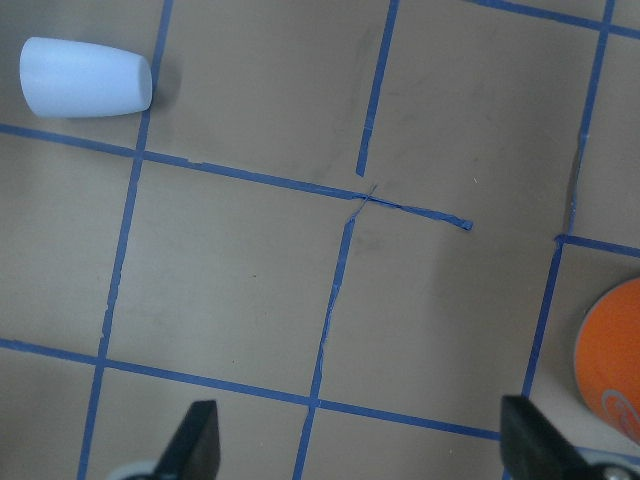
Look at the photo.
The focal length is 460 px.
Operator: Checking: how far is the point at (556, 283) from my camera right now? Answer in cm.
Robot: 52.2 centimeters
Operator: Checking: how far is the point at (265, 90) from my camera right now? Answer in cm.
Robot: 51.2 centimeters
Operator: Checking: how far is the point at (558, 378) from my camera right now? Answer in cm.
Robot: 52.6 centimeters
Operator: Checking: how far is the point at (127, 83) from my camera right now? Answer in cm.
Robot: 45.3 centimeters
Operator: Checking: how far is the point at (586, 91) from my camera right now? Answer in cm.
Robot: 51.6 centimeters
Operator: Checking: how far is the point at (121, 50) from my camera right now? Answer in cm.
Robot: 46.5 centimeters
